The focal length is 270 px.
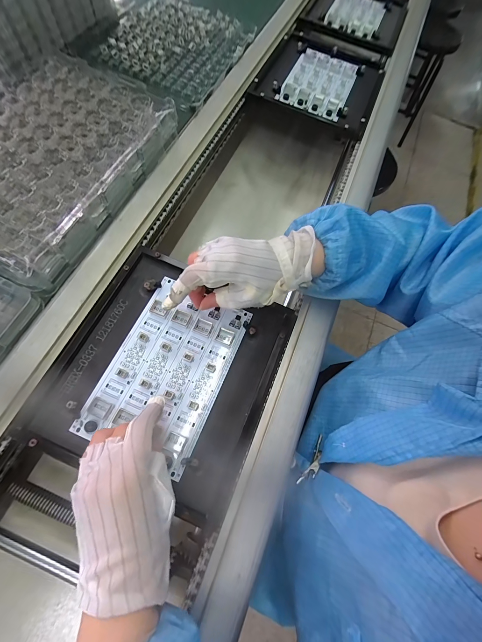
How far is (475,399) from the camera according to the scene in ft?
0.638

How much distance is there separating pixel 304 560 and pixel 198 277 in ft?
0.994

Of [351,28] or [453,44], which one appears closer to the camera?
[351,28]

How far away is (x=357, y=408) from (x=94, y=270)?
14.32 inches

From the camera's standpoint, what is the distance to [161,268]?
0.366 m

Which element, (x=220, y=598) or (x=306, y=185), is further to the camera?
(x=306, y=185)

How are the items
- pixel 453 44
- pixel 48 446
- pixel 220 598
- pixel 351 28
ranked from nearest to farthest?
pixel 220 598, pixel 48 446, pixel 351 28, pixel 453 44

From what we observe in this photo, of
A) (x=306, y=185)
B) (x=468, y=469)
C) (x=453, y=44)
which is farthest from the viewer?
(x=453, y=44)

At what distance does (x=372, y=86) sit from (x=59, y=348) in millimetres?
859

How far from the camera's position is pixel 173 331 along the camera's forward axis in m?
0.338

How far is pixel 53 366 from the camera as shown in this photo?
309 mm

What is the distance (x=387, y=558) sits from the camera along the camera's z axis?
18.7 centimetres

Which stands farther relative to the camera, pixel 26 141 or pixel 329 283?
pixel 26 141

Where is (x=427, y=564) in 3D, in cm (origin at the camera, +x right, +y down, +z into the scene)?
(11.6, 15.2, 16.7)

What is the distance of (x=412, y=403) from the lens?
0.244 meters

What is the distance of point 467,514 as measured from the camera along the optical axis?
0.179 metres

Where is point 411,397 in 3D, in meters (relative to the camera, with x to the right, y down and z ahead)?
(0.157, 0.071, 0.247)

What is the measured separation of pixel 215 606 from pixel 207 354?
0.233m

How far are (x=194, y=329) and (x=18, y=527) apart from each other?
0.319 m

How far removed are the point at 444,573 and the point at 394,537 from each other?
0.031m

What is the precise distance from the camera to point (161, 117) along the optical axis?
16.34 inches

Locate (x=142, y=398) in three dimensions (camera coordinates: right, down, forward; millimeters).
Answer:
(-113, 88, 307)

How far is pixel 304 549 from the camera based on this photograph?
27.3 cm
